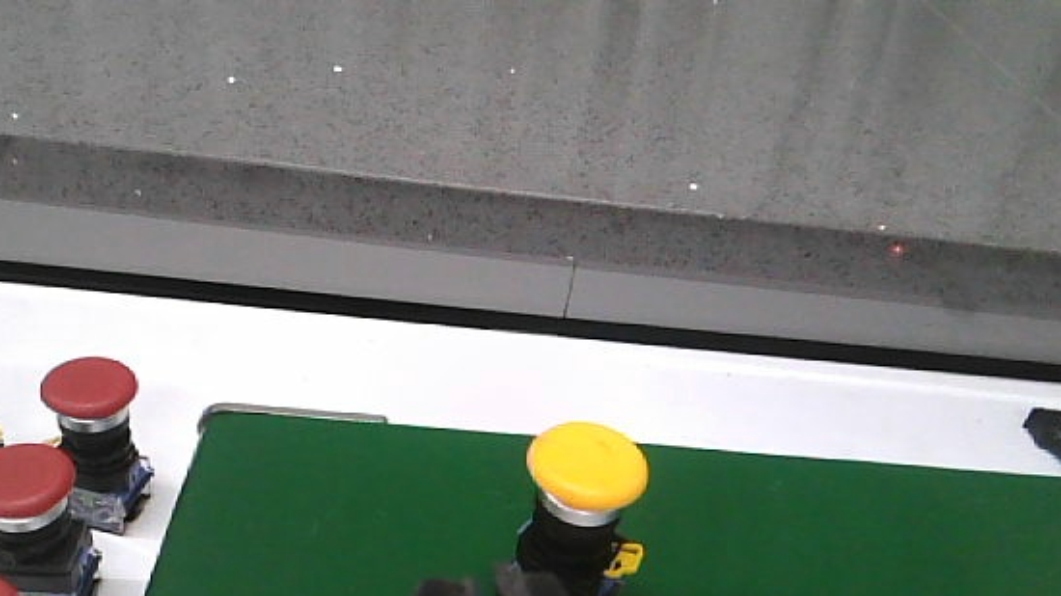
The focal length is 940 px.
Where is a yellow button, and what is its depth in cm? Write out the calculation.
Position in the image: (585, 463)
Opposite edges: (529, 466), (647, 466)
Span in the image = 647 - 529 = 118 px
Actual span: about 3.7 cm
Distance = focal length * actual span / span in the image = 940 * 3.7 / 118 = 29.5 cm
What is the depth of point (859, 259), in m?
0.564
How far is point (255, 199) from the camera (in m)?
0.549
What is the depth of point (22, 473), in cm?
35.9
